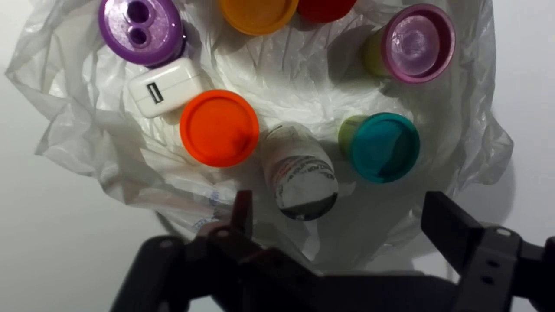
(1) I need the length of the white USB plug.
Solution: 4.3 centimetres.
